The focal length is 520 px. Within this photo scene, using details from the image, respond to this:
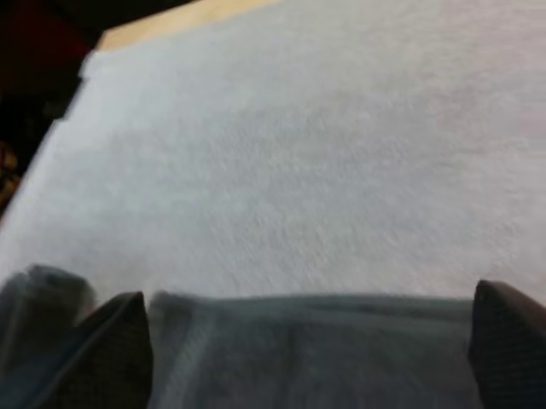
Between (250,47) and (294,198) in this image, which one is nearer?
(294,198)

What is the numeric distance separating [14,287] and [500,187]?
1.289 feet

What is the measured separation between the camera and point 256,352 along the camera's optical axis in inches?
13.77

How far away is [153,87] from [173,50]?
0.161 ft

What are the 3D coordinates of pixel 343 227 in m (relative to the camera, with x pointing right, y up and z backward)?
(0.044, -0.011, -0.355)

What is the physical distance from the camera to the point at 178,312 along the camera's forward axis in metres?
0.41

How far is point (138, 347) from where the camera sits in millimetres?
104

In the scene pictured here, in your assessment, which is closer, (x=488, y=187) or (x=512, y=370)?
(x=512, y=370)

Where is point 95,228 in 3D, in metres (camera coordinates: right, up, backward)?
(-0.183, -0.016, -0.518)

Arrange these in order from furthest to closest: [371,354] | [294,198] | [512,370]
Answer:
[294,198] > [371,354] > [512,370]

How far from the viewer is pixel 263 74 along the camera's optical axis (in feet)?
1.57

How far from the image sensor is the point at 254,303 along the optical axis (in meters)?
0.37

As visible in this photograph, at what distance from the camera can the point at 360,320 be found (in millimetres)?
319

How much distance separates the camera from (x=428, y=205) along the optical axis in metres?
0.33

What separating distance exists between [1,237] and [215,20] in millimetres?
352

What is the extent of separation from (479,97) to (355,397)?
0.20 metres

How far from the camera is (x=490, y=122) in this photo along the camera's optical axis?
32.8cm

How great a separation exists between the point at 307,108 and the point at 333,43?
6.4 cm

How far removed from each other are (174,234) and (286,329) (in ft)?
0.50

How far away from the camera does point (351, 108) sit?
39.9 centimetres

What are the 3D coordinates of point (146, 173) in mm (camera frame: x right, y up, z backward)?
(-131, 39, -513)

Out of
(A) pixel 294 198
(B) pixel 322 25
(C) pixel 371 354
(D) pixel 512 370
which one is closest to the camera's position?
(D) pixel 512 370
